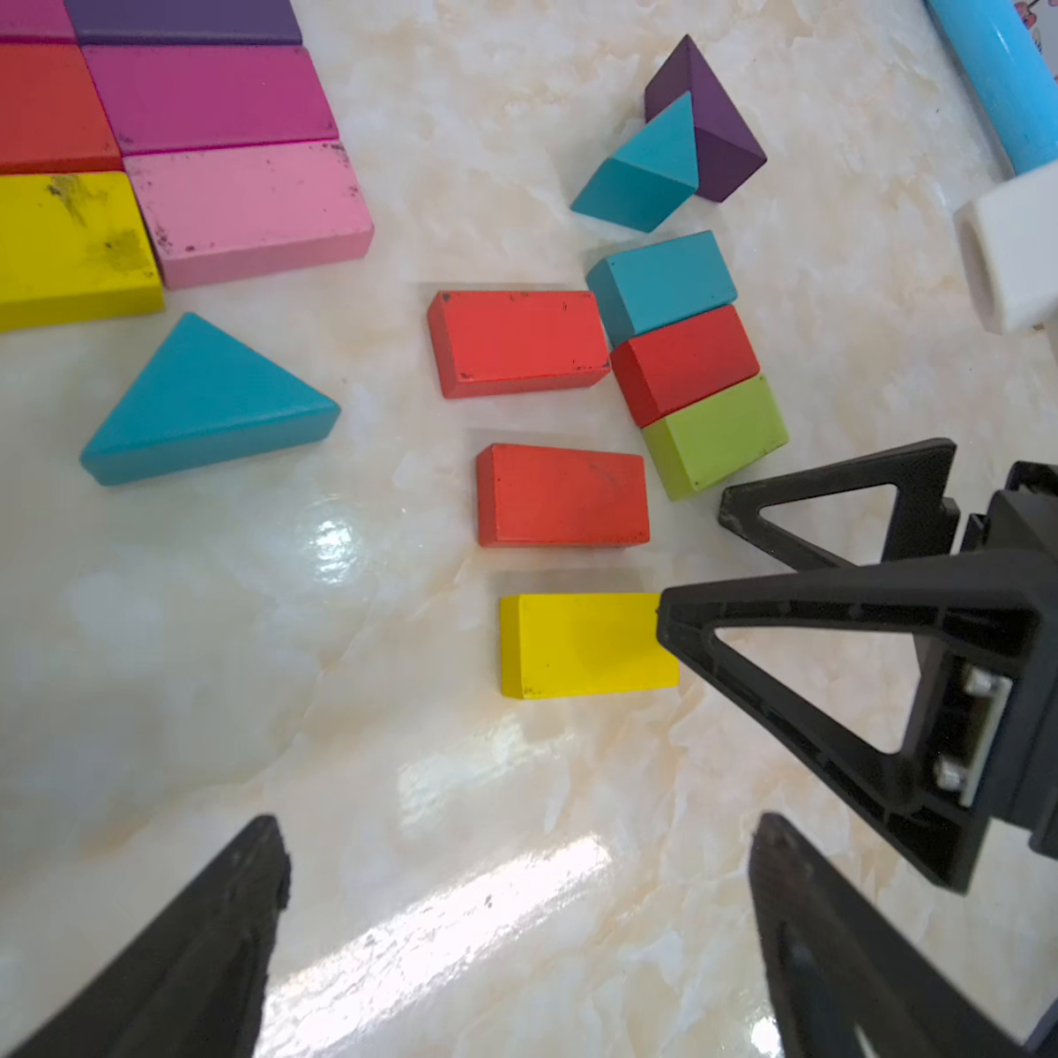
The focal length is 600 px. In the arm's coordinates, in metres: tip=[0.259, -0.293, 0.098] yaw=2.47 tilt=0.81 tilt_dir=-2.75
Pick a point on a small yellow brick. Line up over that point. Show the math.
Small yellow brick: at (586, 643)
Going straight down, the gripper lands at: (387, 764)
Gap right in the image: about 0.059 m
Gap up in the image: about 0.032 m
Image right, in the arm's axes = (cos(yaw), sin(yaw)) = (cos(2.47), sin(2.47)) = (-0.783, 0.622)
Image up, in the arm's axes = (-sin(yaw), cos(yaw)) = (-0.622, -0.783)
Move = gap right * image right + gap up * image up = 0.059 * (-0.783, 0.622) + 0.032 * (-0.622, -0.783) = (-0.066, 0.012) m
New position = tip + move = (0.259, -0.293) + (-0.066, 0.012) = (0.193, -0.281) m
Length of the move = sqrt((-0.066)^2 + 0.012^2) = 0.067 m
Lined up to begin with (within 0.02 m)? 0.067 >= 0.02, so no
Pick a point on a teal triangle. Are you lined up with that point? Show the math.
Teal triangle: at (212, 405)
Going straight down, the gripper lands at: (387, 764)
Gap right in the image: about -0.052 m
Gap up in the image: about 0.083 m
Image right, in the arm's axes = (cos(yaw), sin(yaw)) = (cos(2.47), sin(2.47)) = (-0.783, 0.622)
Image up, in the arm's axes = (-sin(yaw), cos(yaw)) = (-0.622, -0.783)
Move = gap right * image right + gap up * image up = -0.052 * (-0.783, 0.622) + 0.083 * (-0.622, -0.783) = (-0.011, -0.097) m
New position = tip + move = (0.259, -0.293) + (-0.011, -0.097) = (0.248, -0.390) m
Length of the move = sqrt((-0.011)^2 + (-0.097)^2) = 0.098 m
Lined up (within 0.02 m)? 0.098 >= 0.02, so no
